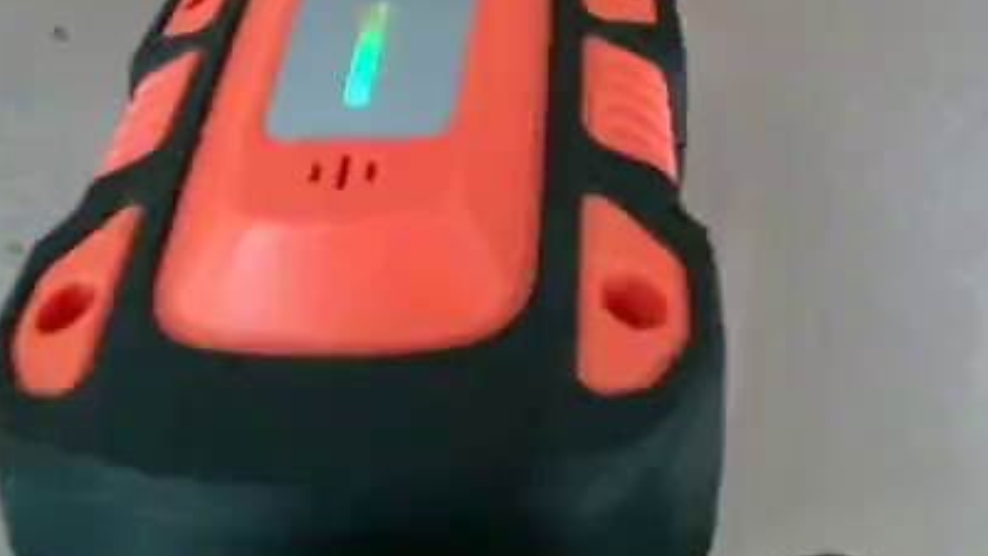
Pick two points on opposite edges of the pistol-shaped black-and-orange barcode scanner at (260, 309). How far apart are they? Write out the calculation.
Actual size ≈ 6.1 cm
Edge pixels: (4, 313), (718, 302)
Size in pixels = √((718 - 4)² + (313 - 302)²) = 714 px
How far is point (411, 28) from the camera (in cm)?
9.7
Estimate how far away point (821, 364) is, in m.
0.208
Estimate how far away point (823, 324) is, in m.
0.206
